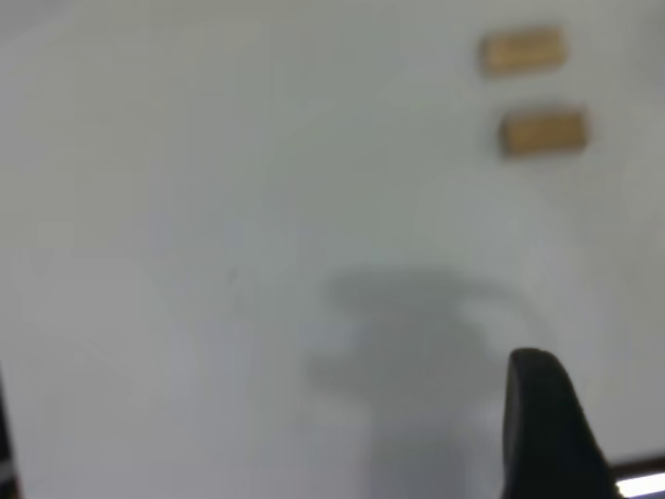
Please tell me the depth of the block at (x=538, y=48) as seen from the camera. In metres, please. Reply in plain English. Along the camera's viewing axis, the block at (x=538, y=48) is 0.585 m out.
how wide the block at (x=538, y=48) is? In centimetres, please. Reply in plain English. The block at (x=538, y=48) is approximately 3.4 cm in width.
